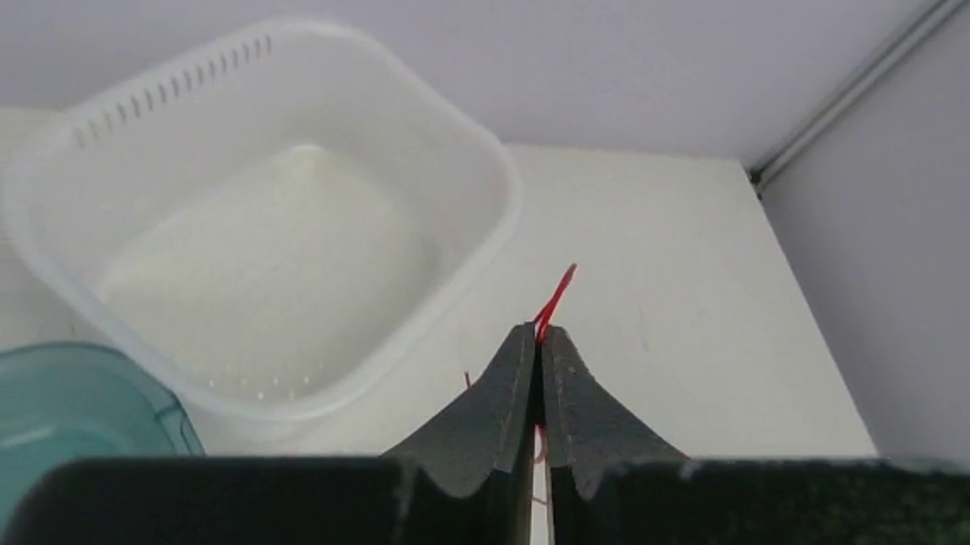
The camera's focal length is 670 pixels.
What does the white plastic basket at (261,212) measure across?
29.0 cm
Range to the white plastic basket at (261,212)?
66.0 cm
